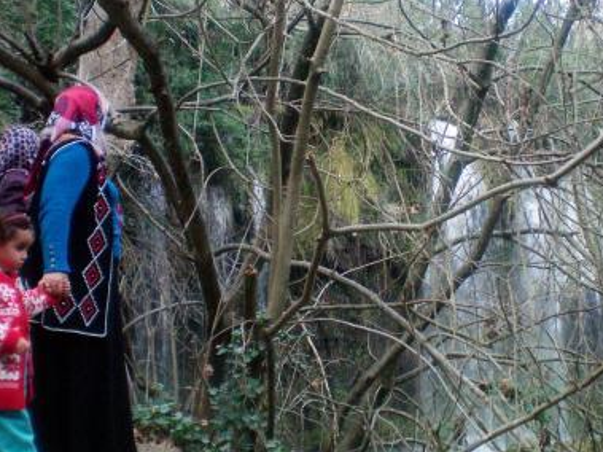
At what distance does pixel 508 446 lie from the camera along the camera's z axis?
708 centimetres

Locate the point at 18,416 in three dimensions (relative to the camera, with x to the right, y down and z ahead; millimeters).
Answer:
(-1196, 801, 4363)

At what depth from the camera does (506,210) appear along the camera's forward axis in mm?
9147

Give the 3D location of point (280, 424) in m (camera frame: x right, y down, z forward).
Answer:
(-0.16, 1.55, 8.07)

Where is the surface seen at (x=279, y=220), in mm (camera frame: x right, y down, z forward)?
(-149, -38, 6812)

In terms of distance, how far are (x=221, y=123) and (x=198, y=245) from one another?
16.7 ft

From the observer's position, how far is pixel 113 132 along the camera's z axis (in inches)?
276

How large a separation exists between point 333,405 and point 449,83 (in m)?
2.73

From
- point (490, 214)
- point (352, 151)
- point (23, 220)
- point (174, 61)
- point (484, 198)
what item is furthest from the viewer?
point (174, 61)

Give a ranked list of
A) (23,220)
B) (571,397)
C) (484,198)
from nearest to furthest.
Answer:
(23,220) < (484,198) < (571,397)

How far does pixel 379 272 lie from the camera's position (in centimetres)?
961

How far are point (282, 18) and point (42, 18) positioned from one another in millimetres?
5022

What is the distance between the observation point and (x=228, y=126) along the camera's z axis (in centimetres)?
1172

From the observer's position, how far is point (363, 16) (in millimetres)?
9066

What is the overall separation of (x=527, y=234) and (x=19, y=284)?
4.55 metres

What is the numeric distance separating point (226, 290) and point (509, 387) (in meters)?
2.19

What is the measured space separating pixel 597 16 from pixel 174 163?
9.32 ft

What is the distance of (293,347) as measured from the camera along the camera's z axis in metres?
8.19

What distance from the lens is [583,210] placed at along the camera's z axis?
6839mm

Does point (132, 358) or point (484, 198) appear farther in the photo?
point (132, 358)

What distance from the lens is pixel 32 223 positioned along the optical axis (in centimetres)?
476
